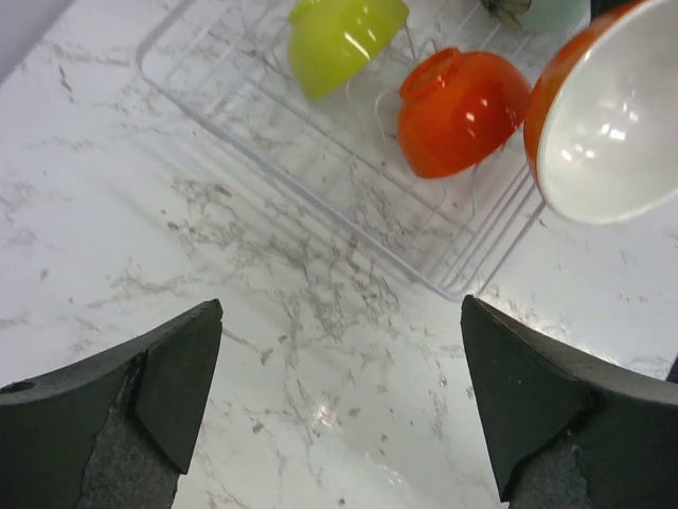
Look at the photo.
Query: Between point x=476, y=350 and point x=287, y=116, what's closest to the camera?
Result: Point x=476, y=350
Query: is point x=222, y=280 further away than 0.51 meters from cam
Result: Nope
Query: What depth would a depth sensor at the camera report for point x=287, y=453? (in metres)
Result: 0.358 meters
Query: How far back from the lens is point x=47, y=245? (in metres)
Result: 0.397 meters
